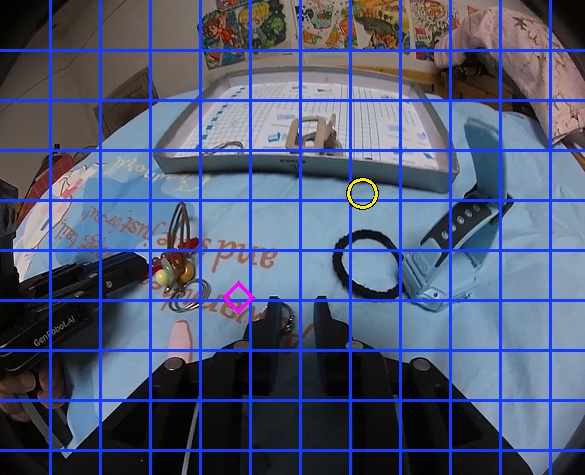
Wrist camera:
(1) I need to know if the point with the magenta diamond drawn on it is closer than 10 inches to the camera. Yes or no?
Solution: yes
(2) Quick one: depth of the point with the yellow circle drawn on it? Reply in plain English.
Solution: The point with the yellow circle drawn on it lies at roughly 7.5 inches from the camera.
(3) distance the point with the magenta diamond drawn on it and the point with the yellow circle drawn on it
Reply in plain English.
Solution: Measured point to point, the point with the magenta diamond drawn on it and the point with the yellow circle drawn on it are 5.4 inches apart.
